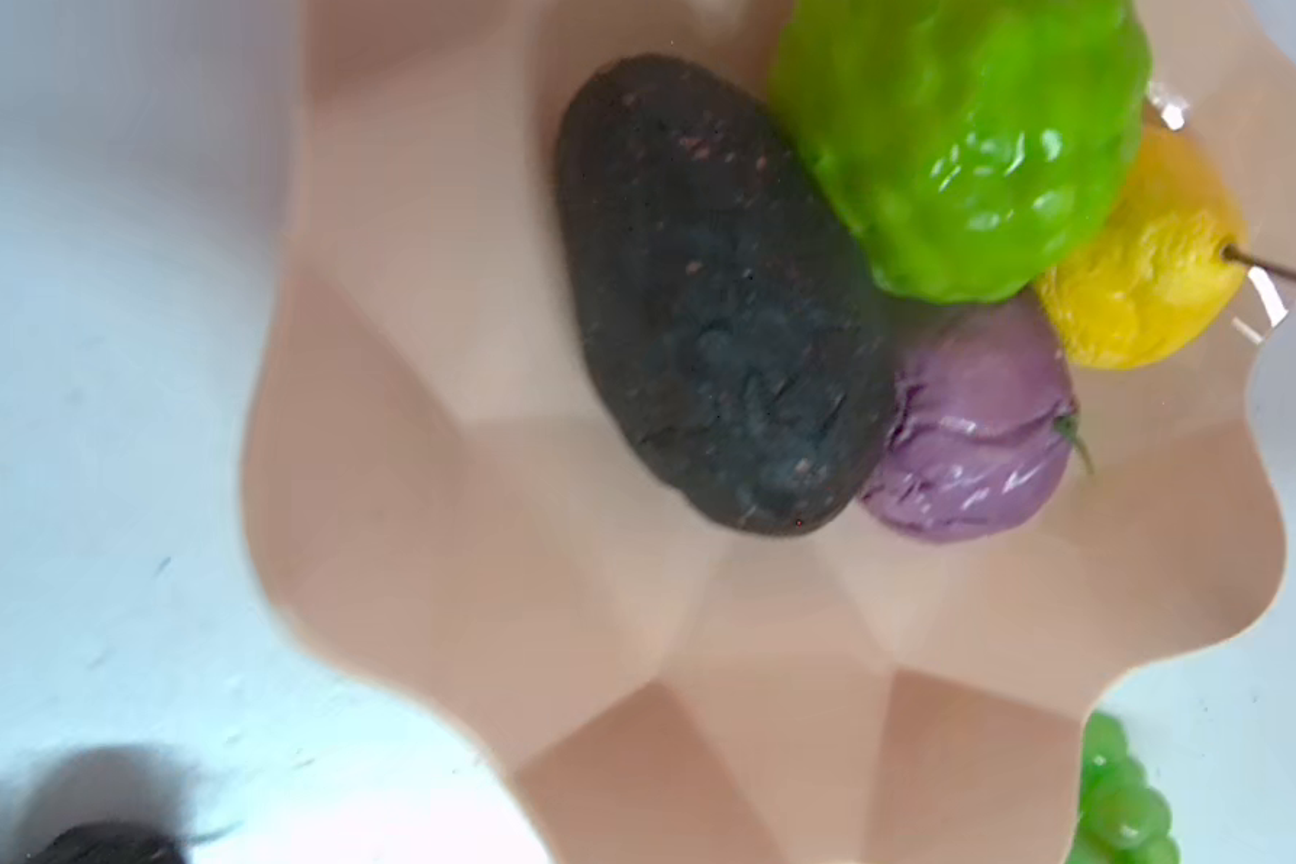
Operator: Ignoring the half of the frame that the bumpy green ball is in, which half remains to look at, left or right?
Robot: Left
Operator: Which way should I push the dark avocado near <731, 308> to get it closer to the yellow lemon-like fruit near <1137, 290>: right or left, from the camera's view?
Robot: Right
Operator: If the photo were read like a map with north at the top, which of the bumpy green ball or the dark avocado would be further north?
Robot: The bumpy green ball
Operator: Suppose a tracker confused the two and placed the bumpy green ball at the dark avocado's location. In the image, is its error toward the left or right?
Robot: Left
